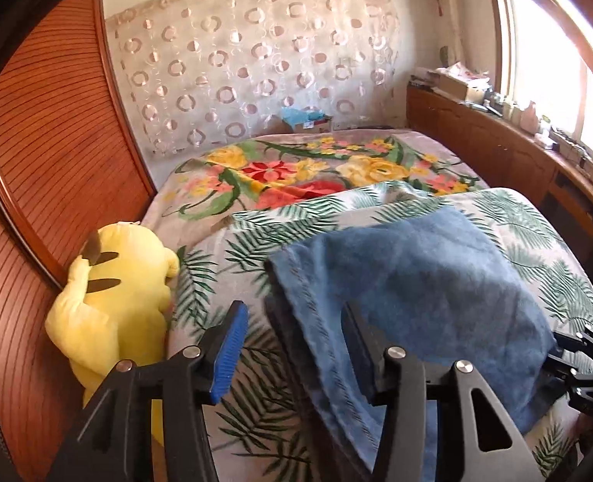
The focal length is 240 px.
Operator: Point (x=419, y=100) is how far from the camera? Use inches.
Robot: 60.6 inches
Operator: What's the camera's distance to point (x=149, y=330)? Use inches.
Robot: 13.9 inches
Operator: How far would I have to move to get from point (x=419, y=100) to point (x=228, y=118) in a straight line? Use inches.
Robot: 61.3 inches
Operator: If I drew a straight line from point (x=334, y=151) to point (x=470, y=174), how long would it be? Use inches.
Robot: 26.0 inches
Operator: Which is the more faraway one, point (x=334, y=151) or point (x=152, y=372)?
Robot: point (x=334, y=151)
